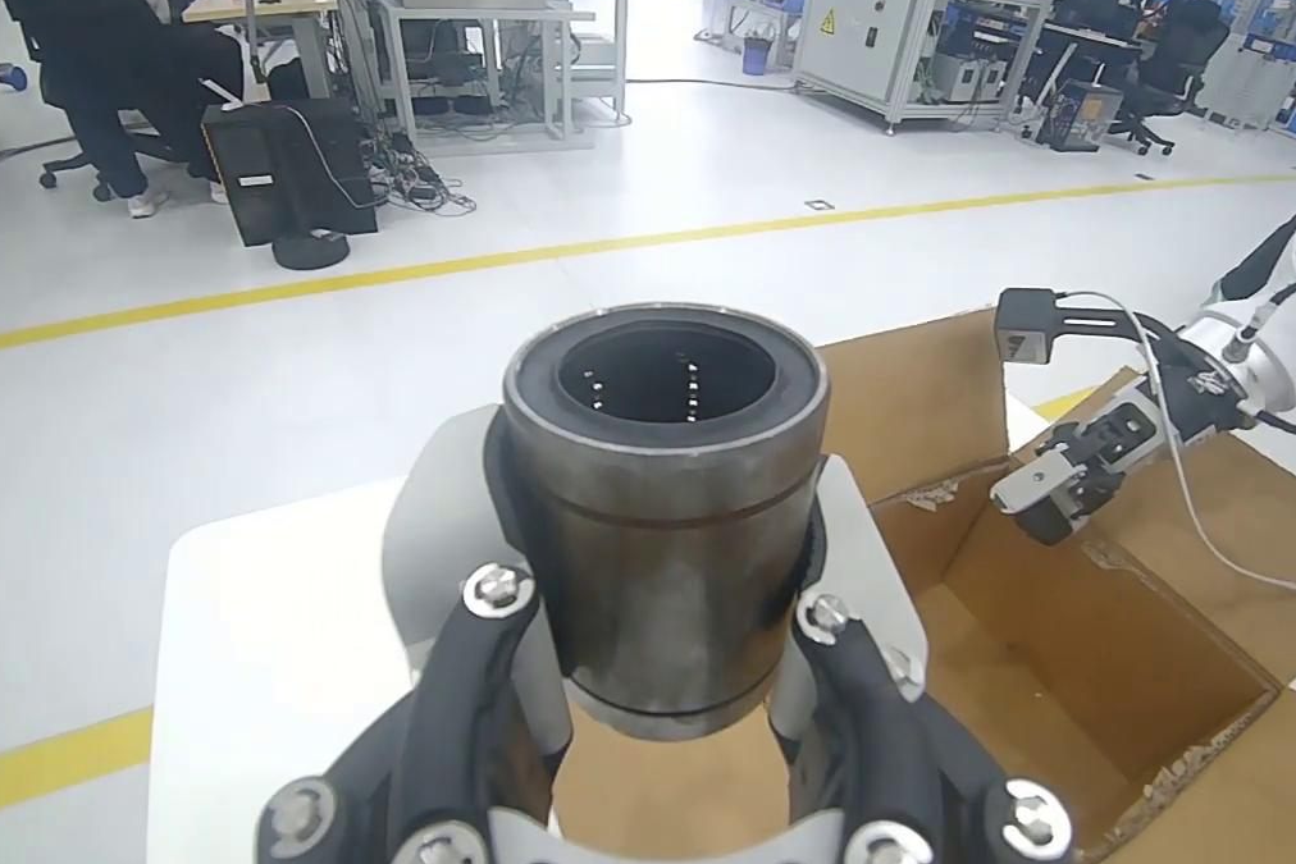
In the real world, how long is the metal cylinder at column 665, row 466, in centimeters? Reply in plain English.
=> A ruler laid along the metal cylinder at column 665, row 466 would read about 8.1 centimeters.
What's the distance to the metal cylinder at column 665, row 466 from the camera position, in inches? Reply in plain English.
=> The estimated depth of the metal cylinder at column 665, row 466 from the camera is 3.2 inches.
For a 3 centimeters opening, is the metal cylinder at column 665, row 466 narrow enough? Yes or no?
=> No
